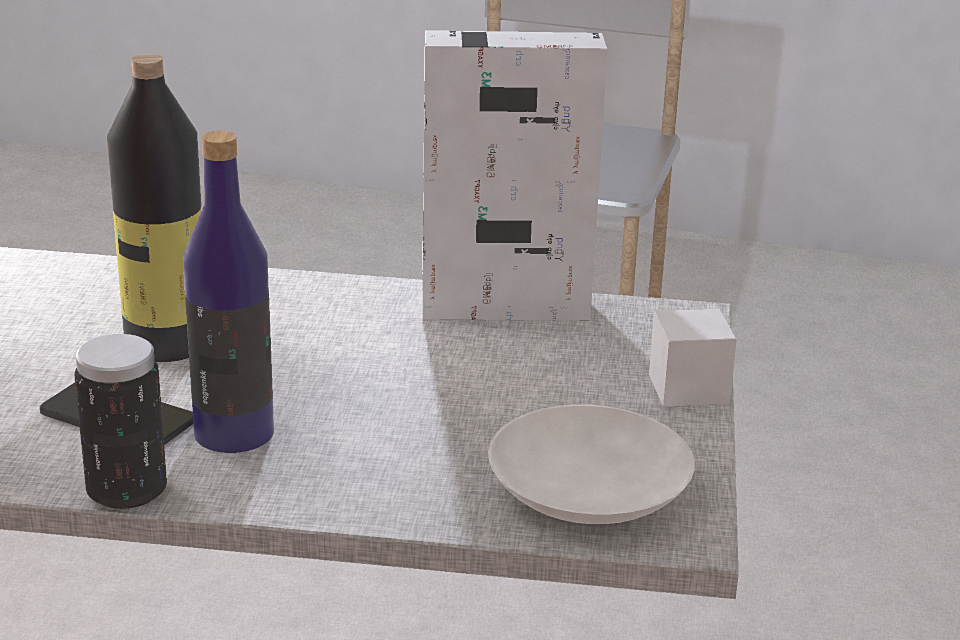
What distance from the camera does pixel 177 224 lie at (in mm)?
1616

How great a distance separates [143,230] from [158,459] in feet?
0.916

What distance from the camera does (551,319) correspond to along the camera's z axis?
178.3cm

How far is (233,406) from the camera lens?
1.503 m

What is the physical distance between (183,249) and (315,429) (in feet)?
0.766

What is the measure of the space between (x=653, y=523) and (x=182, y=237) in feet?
1.817

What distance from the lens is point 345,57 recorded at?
4.106 metres

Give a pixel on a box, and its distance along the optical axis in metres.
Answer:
[511,174], 1.703 metres

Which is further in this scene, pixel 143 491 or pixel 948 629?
pixel 948 629

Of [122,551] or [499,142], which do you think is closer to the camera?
[499,142]

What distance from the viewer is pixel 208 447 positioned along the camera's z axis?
5.017ft

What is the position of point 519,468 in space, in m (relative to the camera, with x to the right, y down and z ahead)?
(0.036, 0.136, 1.491)

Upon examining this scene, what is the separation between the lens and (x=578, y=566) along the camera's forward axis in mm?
1396

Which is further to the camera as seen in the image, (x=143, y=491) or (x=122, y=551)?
(x=122, y=551)

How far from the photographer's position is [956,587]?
2762mm

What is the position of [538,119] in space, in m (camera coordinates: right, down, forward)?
(0.060, -0.206, 1.676)

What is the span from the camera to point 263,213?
4.090 metres

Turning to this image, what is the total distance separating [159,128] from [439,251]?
0.334 metres
